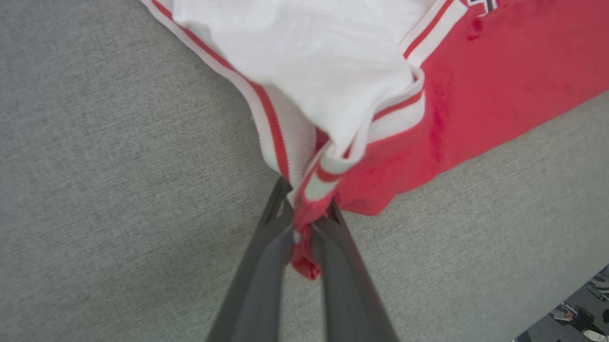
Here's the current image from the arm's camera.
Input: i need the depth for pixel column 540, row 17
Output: Around 0.178 m.
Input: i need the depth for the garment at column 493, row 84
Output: Around 0.170 m.
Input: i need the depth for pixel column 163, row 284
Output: Around 0.132 m.
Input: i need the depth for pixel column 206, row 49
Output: Around 0.129 m.
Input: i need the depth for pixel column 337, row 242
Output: Around 0.076 m.
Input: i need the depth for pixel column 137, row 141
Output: Around 0.128 m.
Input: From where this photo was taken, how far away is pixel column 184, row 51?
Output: Around 0.133 m.
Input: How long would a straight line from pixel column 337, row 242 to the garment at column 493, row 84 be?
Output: Around 0.161 m.
